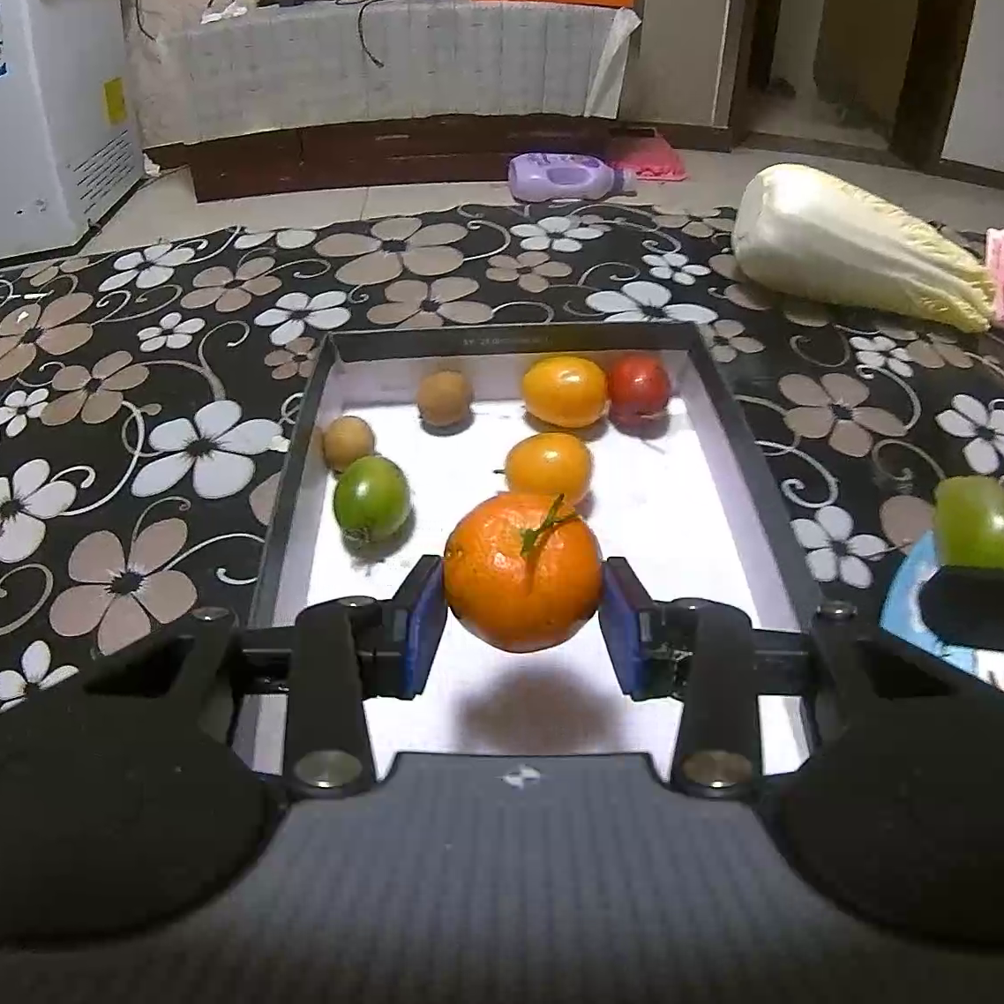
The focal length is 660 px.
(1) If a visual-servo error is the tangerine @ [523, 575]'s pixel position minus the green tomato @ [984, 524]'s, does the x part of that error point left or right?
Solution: left
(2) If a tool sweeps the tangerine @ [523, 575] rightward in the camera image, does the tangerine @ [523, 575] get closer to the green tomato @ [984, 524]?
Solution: yes
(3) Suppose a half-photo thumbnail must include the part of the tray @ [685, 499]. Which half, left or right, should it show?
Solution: right
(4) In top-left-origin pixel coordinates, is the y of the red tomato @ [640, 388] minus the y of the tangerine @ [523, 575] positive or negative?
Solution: negative
